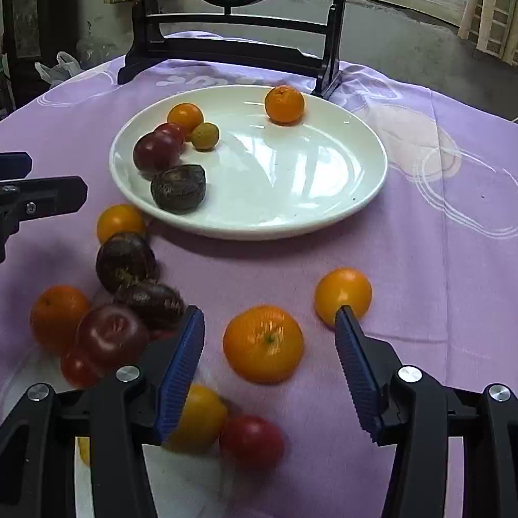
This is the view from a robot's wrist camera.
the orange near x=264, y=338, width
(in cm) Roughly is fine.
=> 4 cm, roughly.
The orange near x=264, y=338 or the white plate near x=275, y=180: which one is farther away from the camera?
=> The white plate is deeper.
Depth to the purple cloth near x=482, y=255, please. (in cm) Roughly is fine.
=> Roughly 23 cm.
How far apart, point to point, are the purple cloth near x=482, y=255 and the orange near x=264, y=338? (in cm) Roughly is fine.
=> It comes to 21 cm.
